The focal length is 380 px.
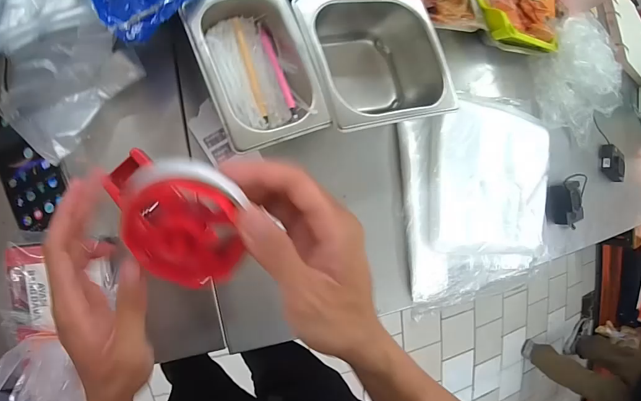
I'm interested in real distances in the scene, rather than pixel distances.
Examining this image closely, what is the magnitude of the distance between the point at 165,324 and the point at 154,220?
0.415m

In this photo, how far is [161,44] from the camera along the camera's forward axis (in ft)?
1.567

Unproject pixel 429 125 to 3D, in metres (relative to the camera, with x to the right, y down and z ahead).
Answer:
(0.155, -0.110, 0.522)

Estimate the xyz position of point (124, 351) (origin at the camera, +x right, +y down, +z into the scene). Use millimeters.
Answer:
(-123, 93, 204)

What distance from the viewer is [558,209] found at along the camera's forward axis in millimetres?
623

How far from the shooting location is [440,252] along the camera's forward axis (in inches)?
20.46

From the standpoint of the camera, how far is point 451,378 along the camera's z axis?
1.480 metres

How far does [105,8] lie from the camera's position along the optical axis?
28.8 centimetres

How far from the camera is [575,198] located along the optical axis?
0.607m

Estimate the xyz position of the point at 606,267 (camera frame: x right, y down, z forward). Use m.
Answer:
(1.638, 0.278, 1.686)

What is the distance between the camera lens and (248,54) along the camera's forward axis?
400mm

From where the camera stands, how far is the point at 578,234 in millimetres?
667

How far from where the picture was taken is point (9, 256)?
285 mm
